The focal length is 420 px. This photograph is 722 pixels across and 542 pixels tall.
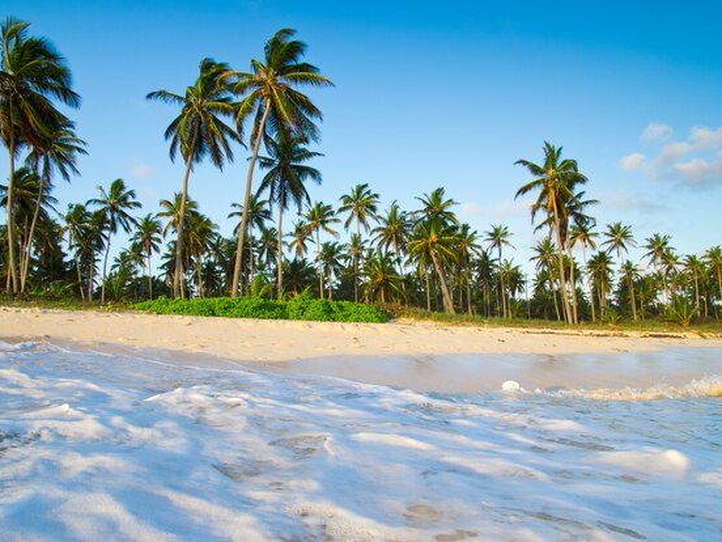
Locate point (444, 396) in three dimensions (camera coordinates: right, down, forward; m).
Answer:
(0.79, 1.19, 4.03)

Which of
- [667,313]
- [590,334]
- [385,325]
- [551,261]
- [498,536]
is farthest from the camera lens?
[551,261]

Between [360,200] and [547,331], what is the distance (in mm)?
19713

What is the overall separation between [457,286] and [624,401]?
54.0 m

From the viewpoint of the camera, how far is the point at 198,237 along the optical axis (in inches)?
1363

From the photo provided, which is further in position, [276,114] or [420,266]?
[420,266]

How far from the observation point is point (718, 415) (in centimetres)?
337

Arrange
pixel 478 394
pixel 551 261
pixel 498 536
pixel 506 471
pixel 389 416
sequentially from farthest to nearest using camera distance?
1. pixel 551 261
2. pixel 478 394
3. pixel 389 416
4. pixel 506 471
5. pixel 498 536

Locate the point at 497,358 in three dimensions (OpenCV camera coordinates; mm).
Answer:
(2521, 1606, 7822)

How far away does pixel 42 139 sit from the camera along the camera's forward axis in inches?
711

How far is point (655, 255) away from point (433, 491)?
182 feet

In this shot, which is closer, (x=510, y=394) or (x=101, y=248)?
(x=510, y=394)

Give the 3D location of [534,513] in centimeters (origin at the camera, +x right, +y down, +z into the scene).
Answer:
(57, 81, 141)

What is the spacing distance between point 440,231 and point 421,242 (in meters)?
1.92

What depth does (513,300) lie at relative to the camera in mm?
63043

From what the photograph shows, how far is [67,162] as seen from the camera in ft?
76.1

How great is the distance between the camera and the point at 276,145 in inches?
851

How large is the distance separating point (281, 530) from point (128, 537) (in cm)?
39

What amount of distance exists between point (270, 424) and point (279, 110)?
1823cm

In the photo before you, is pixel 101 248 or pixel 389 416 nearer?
pixel 389 416

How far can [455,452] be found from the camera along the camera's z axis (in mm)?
2102

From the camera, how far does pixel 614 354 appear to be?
9.96 metres

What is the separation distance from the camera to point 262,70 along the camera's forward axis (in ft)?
61.1
